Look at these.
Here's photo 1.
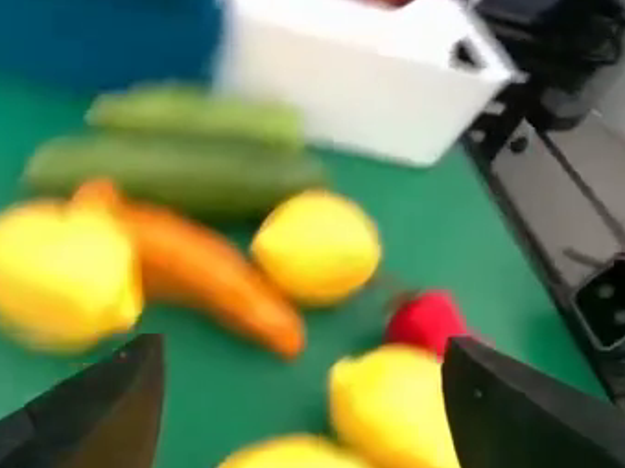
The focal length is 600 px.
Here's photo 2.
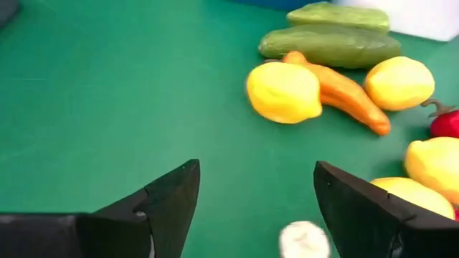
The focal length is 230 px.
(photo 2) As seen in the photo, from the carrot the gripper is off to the left.
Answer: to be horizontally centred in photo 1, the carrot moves right.
